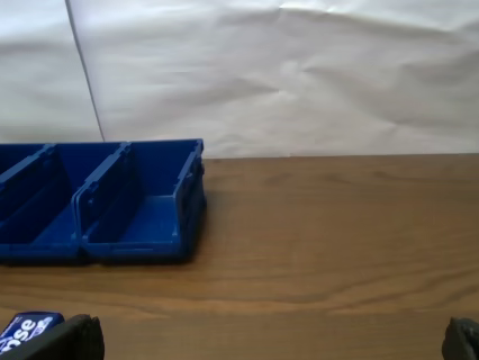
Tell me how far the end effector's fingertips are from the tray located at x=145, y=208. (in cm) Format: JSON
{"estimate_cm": 41.8}
